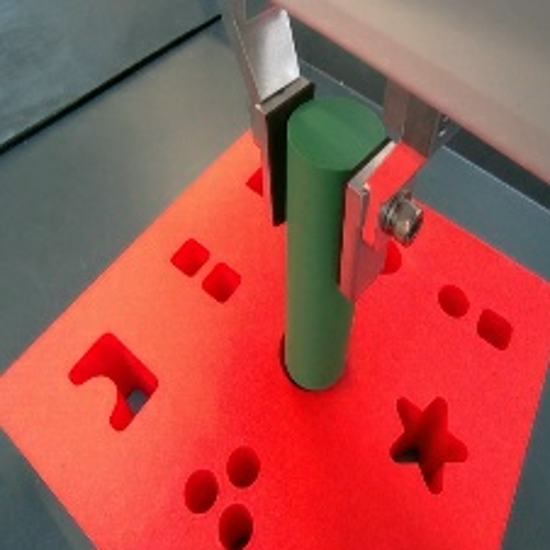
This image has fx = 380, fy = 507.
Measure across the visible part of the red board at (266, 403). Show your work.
Physical span ≈ 23.8 cm
Edges: (58, 321), (511, 500)
Span in pixels = √((511 - 58)² + (500 - 321)²) = 487 px
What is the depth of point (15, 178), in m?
0.323
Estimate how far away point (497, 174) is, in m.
0.348
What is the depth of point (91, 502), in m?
0.164
